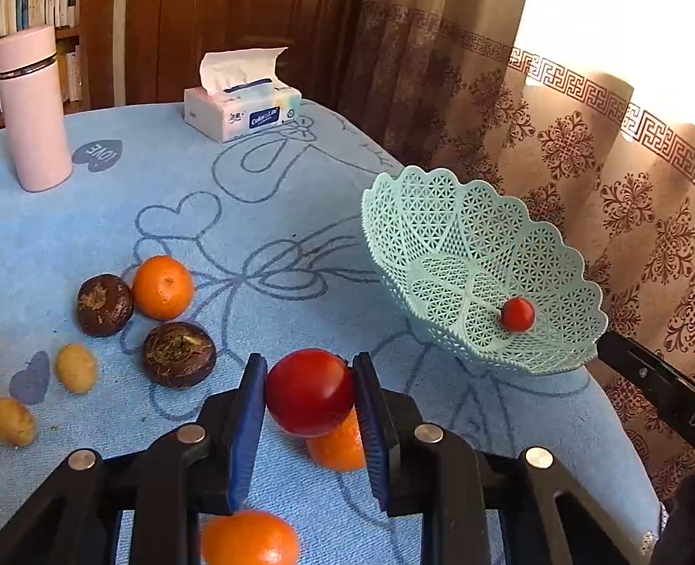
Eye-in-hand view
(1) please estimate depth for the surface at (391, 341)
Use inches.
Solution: Around 9.7 inches.
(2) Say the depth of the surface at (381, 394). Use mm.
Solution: Around 96 millimeters.
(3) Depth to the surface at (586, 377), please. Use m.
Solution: About 0.259 meters.
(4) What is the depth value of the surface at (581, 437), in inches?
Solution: 8.3 inches or so.
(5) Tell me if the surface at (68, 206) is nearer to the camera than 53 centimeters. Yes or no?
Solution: Yes.
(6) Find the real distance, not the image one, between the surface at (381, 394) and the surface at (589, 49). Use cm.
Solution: The distance is about 74.2 centimeters.
